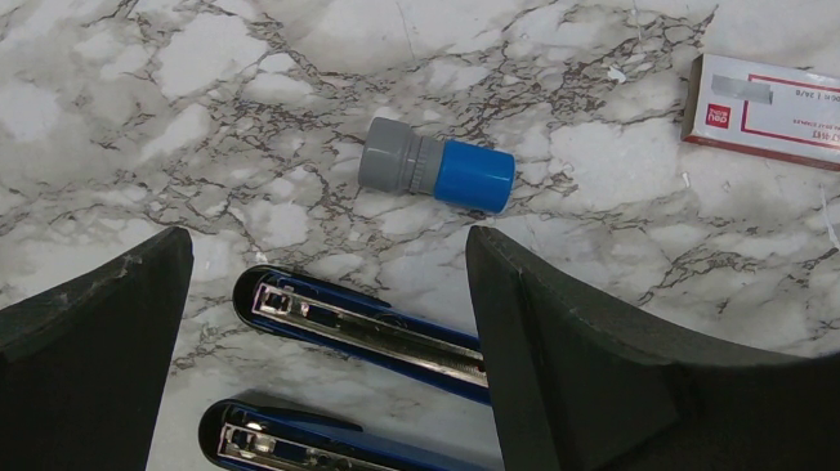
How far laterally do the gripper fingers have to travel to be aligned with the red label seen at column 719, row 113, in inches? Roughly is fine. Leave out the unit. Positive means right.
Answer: +7
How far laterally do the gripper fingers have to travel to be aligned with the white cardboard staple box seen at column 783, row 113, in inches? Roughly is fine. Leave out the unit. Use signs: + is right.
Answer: +8
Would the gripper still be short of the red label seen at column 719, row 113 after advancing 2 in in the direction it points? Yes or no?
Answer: yes
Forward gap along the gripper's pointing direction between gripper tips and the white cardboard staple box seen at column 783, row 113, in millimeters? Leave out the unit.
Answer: 90
